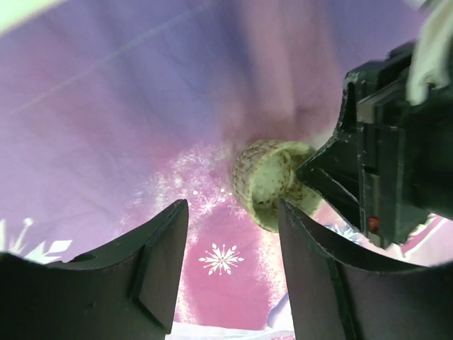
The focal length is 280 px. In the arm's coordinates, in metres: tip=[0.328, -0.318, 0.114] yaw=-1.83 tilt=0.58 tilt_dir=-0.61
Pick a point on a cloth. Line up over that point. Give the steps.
Cloth: at (134, 99)
Spot straight below the gripper: (209, 159)
Error right in the image ~ -0.054 m
Error up in the image ~ 0.051 m
Image right, in the arm's axes = (cos(yaw), sin(yaw)) = (cos(-1.83), sin(-1.83)) = (-0.256, -0.967)
Image up, in the arm's axes = (-sin(yaw), cos(yaw)) = (0.967, -0.256)
Move = error right * image right + error up * image up = -0.054 * (-0.256, -0.967) + 0.051 * (0.967, -0.256) = (0.063, 0.039) m
Goal = tip + move = (0.328, -0.318) + (0.063, 0.039) = (0.391, -0.279) m
Distance to move = sqrt(0.063**2 + 0.039**2) = 0.074 m
Already lined up (within 0.02 m)? 0.074 >= 0.02, so no
